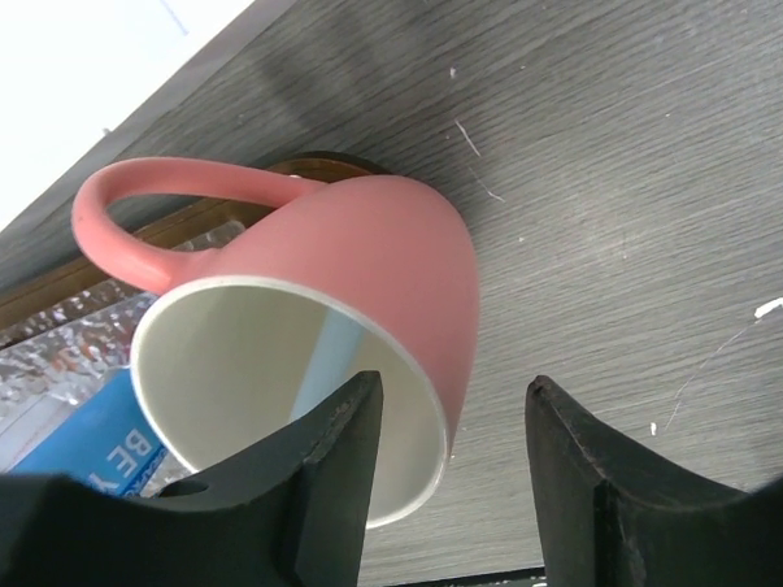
### For alignment with the pink mug @ x=335, y=295, would you move the gripper left or right?
left

### What depth would a depth sensor at the camera report for the pink mug @ x=335, y=295?
11.6 centimeters

